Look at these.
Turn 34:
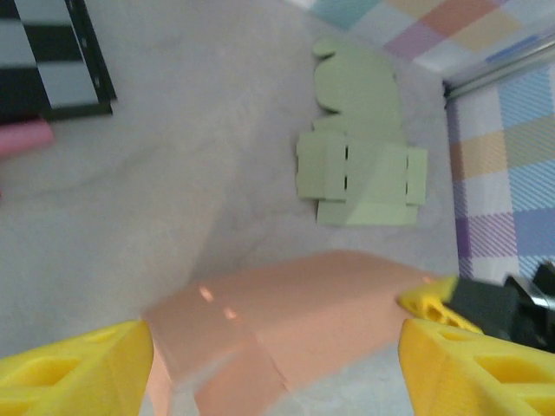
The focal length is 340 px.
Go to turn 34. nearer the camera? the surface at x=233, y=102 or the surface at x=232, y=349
Of the surface at x=233, y=102 and the surface at x=232, y=349, nearest the camera position is the surface at x=232, y=349.
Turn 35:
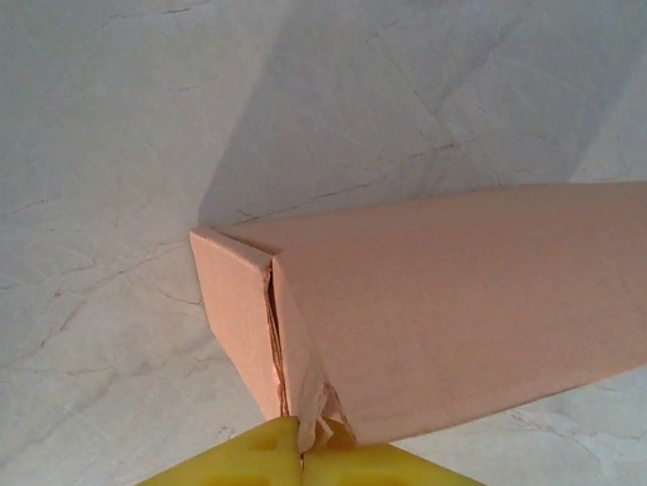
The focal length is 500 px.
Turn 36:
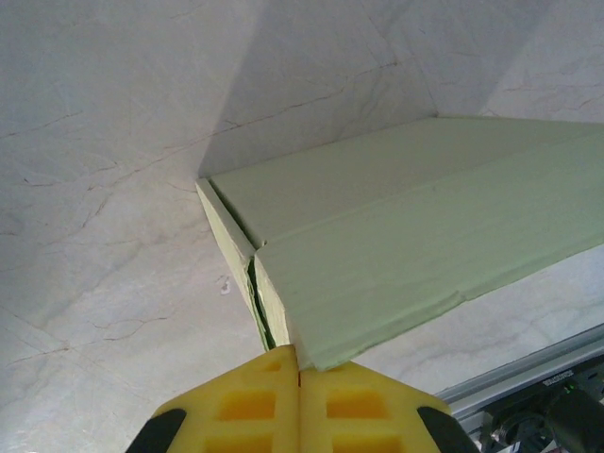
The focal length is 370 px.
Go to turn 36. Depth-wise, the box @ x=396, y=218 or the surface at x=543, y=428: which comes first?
From the camera's viewpoint, the closer of the box @ x=396, y=218 and the surface at x=543, y=428 is the box @ x=396, y=218.
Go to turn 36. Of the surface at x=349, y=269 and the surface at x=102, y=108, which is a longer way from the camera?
When the surface at x=349, y=269 and the surface at x=102, y=108 are compared by camera distance, the farther is the surface at x=102, y=108.
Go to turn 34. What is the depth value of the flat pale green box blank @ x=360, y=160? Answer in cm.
The picture puts the flat pale green box blank @ x=360, y=160 at a depth of 52.8 centimetres.
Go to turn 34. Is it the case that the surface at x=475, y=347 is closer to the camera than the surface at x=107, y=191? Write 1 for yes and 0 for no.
1
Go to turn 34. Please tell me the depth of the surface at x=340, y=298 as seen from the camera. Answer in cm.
Along the camera's viewing axis, the surface at x=340, y=298 is 22.9 centimetres out.
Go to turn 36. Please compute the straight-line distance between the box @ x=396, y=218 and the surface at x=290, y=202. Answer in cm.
From the box @ x=396, y=218 to the surface at x=290, y=202 it is 4.2 centimetres.
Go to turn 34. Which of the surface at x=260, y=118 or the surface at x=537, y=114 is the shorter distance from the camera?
Of the two, the surface at x=260, y=118 and the surface at x=537, y=114, the one nearest the camera is the surface at x=260, y=118.
